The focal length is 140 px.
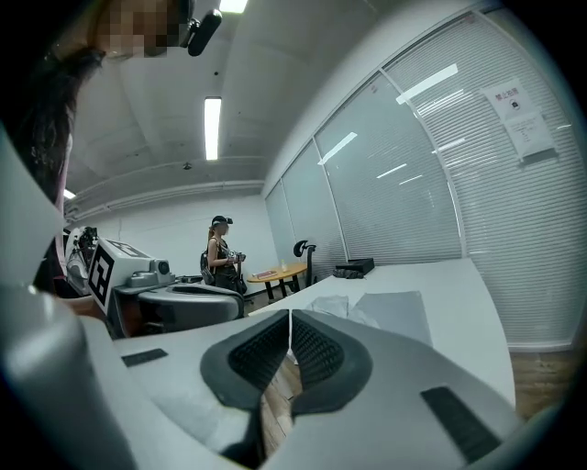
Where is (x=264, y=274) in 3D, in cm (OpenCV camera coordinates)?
(-39.4, 47.8, 177.4)

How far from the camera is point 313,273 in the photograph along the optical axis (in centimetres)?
207.7

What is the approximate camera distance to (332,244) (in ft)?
5.349

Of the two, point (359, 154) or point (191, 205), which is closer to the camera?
point (359, 154)

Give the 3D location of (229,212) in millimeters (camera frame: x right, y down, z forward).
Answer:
(-1455, -568, 2930)

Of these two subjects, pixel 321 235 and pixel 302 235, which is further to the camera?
pixel 302 235

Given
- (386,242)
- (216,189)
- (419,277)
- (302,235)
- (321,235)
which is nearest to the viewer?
(419,277)

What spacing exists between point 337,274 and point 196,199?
3212mm

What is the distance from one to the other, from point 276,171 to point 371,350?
107.05 inches

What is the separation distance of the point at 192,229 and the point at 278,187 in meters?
2.032

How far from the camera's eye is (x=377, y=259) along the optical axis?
1147 millimetres

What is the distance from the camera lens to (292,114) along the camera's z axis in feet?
5.575

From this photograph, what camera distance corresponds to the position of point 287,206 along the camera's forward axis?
2.370 m

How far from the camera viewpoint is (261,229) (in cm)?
314.5

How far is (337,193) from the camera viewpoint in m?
1.406

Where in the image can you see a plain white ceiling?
[267, 83]

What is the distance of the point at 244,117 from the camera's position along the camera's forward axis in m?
1.953

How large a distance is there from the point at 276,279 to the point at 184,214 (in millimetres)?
2584
